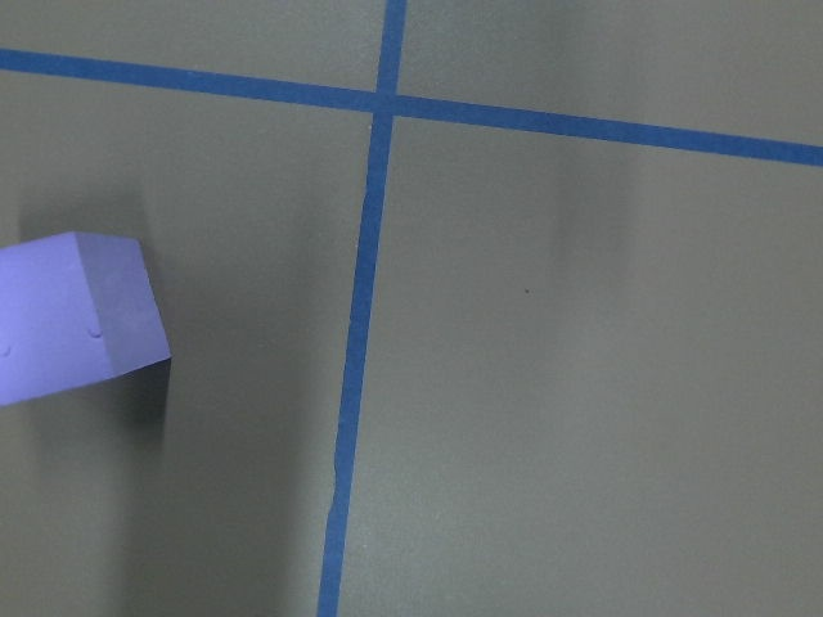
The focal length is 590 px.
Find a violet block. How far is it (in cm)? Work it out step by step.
Pixel: (71, 315)
Opposite edges: (50, 237), (87, 385)
Size in the image = √((87 − 50)² + (385 − 237)²) = 153 px
Actual size ≈ 6.0 cm
Depth = focal length × actual size ÷ size in the image = 590 × 6.0 ÷ 153 = 23.1 cm
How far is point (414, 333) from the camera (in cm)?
30.0
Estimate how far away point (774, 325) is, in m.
0.305
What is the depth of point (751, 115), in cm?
30.0
